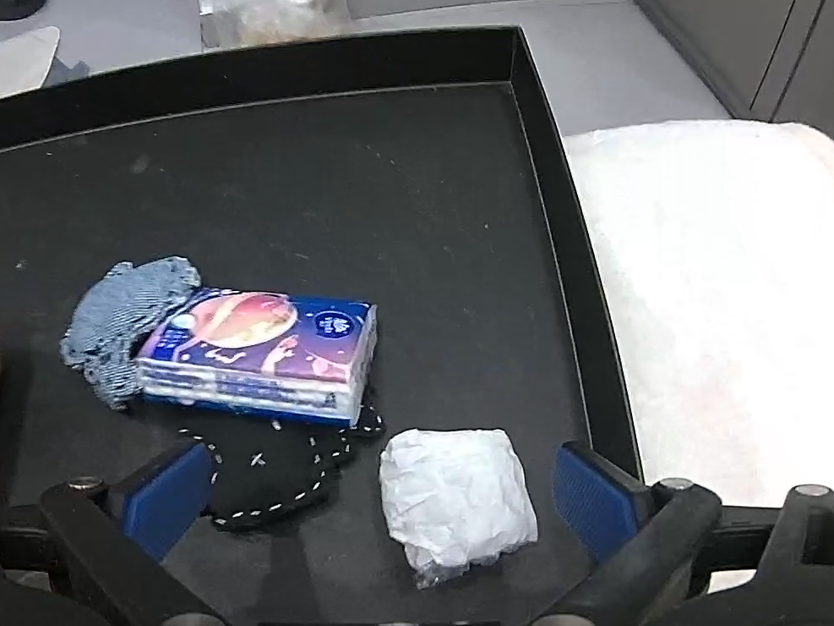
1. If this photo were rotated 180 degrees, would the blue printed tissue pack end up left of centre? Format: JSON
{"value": "no"}
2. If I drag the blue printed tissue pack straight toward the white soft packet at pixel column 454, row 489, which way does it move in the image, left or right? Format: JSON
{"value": "right"}
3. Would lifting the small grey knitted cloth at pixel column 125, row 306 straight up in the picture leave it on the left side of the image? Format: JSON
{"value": "yes"}
